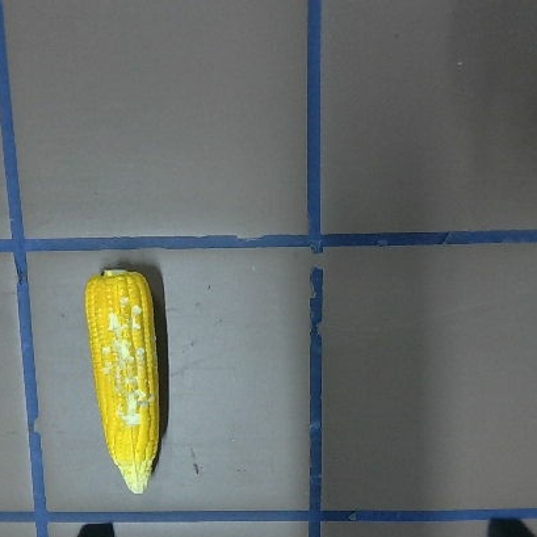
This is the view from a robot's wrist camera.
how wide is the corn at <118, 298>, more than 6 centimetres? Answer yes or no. no
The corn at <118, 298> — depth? 44.5 centimetres
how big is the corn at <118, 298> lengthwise 18.1 centimetres
